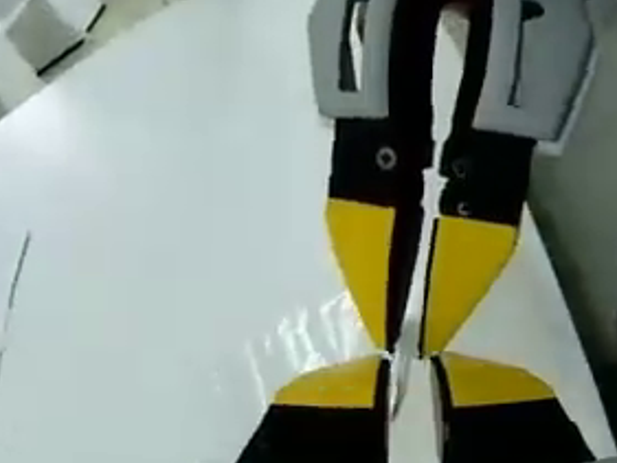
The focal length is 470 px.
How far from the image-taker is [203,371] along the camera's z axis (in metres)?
0.33

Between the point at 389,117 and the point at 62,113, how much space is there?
80.8 centimetres

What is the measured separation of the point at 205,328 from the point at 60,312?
0.716 feet

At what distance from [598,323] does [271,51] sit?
0.43 m

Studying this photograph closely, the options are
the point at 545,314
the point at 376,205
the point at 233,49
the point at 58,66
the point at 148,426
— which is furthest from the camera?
the point at 58,66

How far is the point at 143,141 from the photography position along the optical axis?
1.749 feet

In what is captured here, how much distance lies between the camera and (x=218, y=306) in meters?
0.35

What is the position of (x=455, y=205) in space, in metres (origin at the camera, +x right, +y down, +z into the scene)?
(0.038, -0.006, 0.118)

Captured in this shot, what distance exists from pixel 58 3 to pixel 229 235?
4298mm

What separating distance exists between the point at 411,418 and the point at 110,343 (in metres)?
0.28

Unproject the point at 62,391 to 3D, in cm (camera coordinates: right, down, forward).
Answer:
(-24.4, 16.4, 39.2)

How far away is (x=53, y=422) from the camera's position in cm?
38.0

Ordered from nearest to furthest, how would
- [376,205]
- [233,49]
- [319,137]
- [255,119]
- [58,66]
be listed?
1. [376,205]
2. [319,137]
3. [255,119]
4. [233,49]
5. [58,66]

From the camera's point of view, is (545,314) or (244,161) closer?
(545,314)

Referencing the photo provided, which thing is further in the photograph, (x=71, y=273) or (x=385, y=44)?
(x=71, y=273)

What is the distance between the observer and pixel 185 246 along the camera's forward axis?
1.318ft

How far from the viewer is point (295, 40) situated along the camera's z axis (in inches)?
19.29

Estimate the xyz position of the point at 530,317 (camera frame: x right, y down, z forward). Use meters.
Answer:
(0.119, 0.051, 0.234)

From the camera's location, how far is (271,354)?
0.31 meters

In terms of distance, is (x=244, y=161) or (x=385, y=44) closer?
(x=385, y=44)

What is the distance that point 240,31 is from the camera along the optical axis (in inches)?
22.27

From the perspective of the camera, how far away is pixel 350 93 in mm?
124

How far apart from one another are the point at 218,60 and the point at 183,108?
0.08 m
